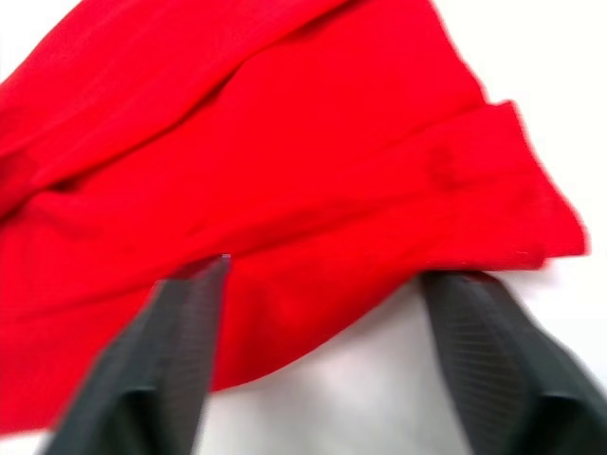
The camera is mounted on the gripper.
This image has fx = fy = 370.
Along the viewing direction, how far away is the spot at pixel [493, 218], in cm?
8.8 centimetres or so.
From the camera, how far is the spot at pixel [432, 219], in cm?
About 9.5 centimetres.
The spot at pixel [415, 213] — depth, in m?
0.098 metres or so.
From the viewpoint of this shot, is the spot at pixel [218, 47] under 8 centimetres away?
No
